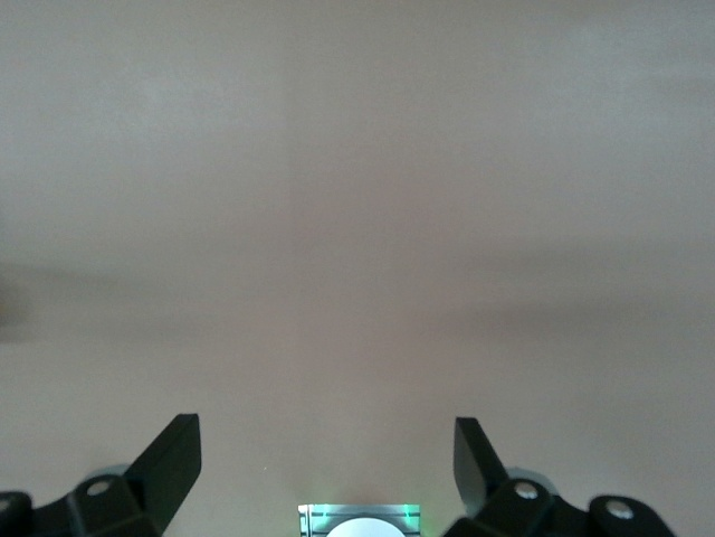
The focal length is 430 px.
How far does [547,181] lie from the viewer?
552mm

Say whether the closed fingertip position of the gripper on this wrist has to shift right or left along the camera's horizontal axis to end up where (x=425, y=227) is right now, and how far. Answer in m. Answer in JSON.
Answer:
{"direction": "right", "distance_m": 0.096}

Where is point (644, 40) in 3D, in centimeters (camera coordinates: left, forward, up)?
(-33.6, 50.8, 27.2)

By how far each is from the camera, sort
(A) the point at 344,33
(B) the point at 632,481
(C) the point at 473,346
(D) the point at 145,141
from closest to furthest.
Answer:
(A) the point at 344,33 → (D) the point at 145,141 → (C) the point at 473,346 → (B) the point at 632,481

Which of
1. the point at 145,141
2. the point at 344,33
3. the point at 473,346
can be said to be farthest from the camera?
the point at 473,346

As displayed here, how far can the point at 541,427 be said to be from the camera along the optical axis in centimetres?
64.3

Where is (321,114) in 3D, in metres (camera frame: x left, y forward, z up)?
(0.049, 0.537, 0.193)

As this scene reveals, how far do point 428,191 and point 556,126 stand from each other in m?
0.176

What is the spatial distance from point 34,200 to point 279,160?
0.338 metres

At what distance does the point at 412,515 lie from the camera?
687 mm

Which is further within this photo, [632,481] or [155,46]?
[632,481]

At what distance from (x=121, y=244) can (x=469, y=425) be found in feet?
1.912

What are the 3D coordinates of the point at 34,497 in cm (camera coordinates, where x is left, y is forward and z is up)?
(52.6, 69.3, -36.6)

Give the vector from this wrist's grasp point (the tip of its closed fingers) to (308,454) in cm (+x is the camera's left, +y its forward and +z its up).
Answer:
(6.8, 50.0, -22.4)

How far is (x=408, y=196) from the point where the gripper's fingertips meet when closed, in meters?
0.433

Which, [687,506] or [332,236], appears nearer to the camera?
[332,236]

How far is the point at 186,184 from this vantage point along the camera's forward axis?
1.847 feet

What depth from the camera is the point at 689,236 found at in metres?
0.565

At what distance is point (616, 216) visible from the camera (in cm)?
56.1

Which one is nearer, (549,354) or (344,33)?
(344,33)

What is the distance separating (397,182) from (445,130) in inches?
3.44

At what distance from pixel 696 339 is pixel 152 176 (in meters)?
0.776

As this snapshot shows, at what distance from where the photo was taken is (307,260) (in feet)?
1.921

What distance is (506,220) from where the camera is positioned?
56.6 cm

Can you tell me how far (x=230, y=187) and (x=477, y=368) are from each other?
0.423m

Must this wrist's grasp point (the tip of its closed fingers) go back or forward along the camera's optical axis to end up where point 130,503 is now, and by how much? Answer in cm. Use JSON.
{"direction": "back", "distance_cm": 5.9}

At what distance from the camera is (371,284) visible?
1.944ft
